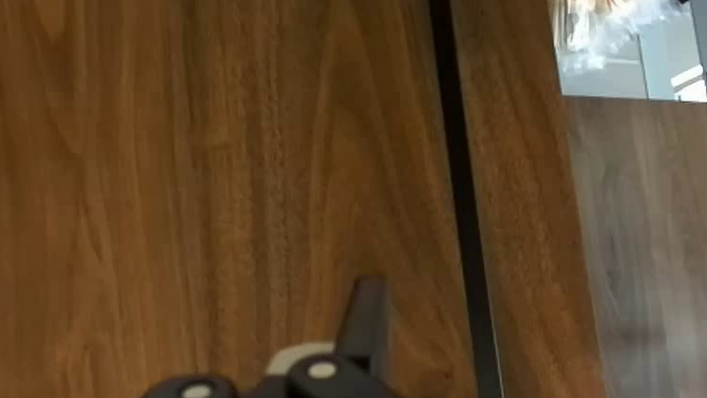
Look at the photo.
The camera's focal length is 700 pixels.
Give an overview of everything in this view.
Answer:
Brown wood-grain panels fill most of the view, with a long black strip running between two of them. Part of a dark gripper shows at the bottom edge. At the top right there is some crinkled clear plastic, with a greyish-brown wood-look surface below it.
what depth is the point at 691,41 at
(Unit: cm)
Answer:
301.1
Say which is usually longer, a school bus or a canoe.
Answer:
A full-size school bus is usually longer than a canoe.
More than 18 centimetres between the camera and the point at 437,345?
Answer:
yes
i need the depth for the point at 462,163
(Unit: cm)
Answer:
27.3
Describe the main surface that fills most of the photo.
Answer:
It is a smooth brown surface with a visible wood grain.
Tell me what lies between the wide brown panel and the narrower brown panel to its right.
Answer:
a long black strip
